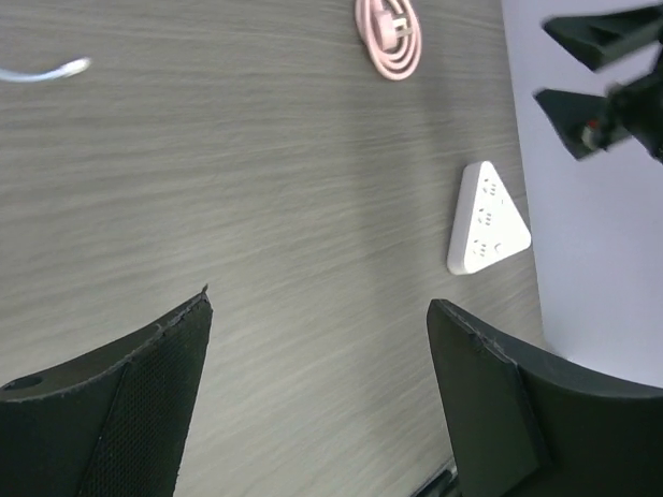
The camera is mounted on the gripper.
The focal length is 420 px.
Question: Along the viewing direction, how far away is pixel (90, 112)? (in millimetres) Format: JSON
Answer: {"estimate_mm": 281}

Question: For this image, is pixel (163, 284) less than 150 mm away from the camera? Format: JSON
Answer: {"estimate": false}

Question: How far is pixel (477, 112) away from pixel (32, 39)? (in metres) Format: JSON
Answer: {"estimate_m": 0.514}

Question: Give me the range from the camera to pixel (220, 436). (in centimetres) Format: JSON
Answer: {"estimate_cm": 33.1}

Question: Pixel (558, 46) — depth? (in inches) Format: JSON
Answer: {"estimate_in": 25.4}

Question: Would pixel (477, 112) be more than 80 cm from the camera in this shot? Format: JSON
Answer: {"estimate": false}

